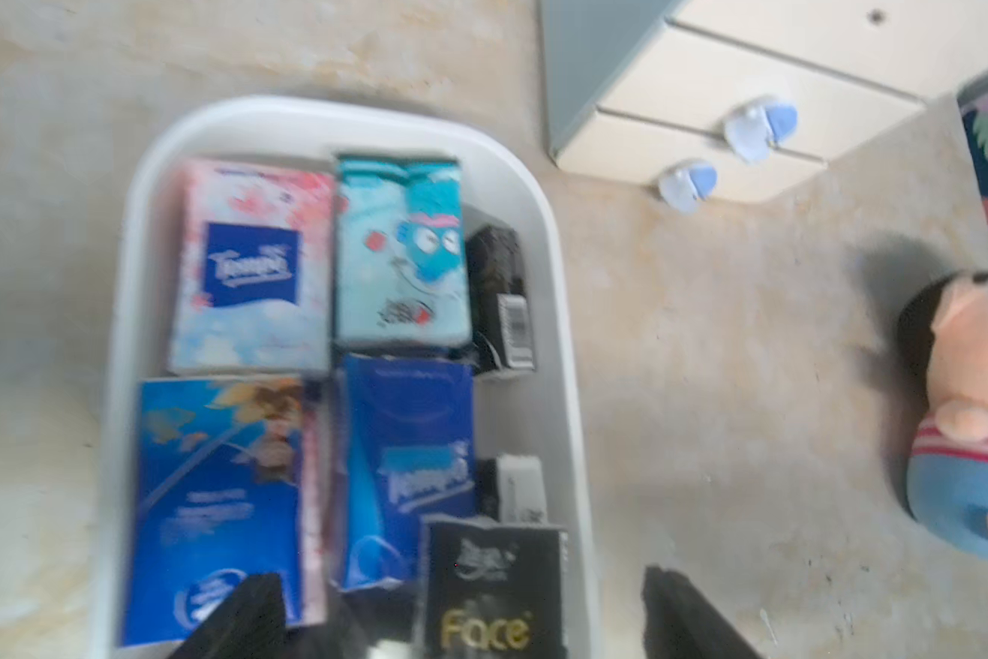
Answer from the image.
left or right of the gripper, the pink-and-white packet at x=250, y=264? left
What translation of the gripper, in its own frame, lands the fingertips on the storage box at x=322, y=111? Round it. left by 6 centimeters, up by 6 centimeters, forward by 15 centimeters
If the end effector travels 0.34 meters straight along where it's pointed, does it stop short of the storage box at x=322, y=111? no
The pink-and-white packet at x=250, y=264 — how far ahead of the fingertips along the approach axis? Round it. 10 centimeters
